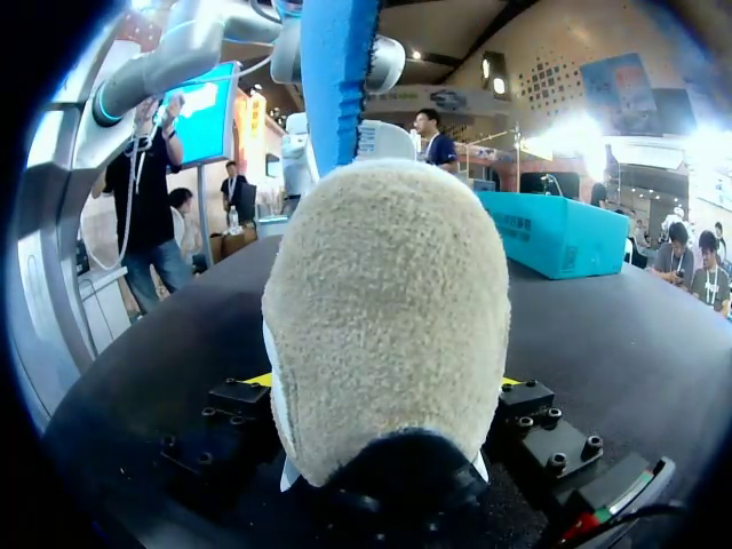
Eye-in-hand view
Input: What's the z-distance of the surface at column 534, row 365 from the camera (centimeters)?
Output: Somewhere near 15.7 cm.
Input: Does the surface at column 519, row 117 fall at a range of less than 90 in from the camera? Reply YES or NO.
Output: NO
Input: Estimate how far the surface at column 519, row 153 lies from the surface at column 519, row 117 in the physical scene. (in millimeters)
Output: Close to 1038 mm.
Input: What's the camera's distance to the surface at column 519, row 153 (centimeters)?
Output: It's roughly 481.4 cm from the lens.
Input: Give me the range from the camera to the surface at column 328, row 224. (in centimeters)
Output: It's 4.5 cm away.
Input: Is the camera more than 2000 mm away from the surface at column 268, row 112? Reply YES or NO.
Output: YES
